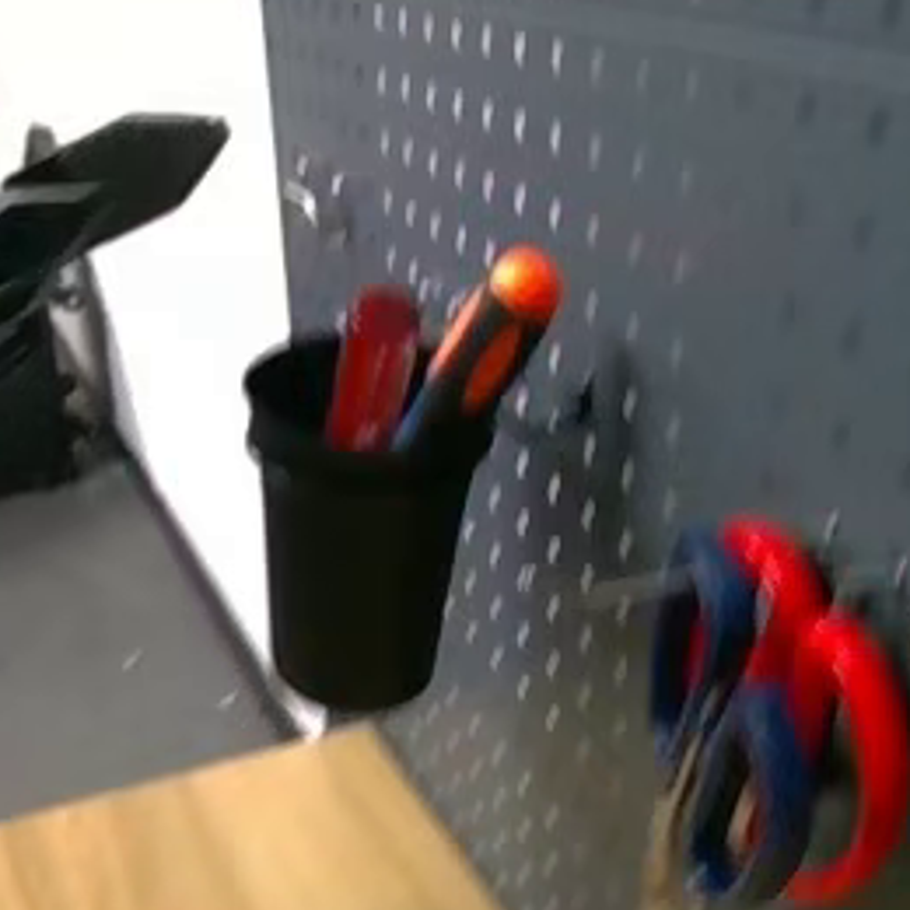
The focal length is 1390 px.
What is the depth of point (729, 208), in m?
0.34
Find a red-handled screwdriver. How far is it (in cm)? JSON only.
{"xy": [498, 327], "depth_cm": 39.8}
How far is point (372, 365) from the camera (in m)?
0.42
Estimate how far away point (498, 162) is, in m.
0.45
